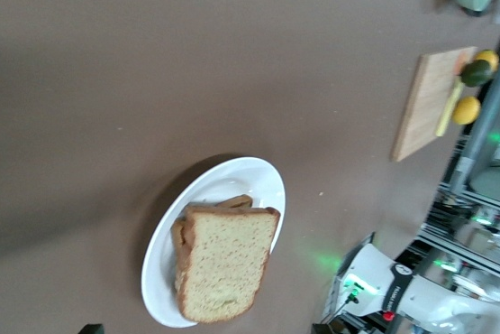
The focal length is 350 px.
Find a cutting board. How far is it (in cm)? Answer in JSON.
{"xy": [432, 82], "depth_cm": 76.9}
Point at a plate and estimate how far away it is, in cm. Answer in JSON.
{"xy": [250, 176], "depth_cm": 41.4}
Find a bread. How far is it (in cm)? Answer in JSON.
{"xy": [222, 244], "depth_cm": 37.4}
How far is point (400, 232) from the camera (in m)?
1.192
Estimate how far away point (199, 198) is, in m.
0.384
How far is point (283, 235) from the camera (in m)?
0.583
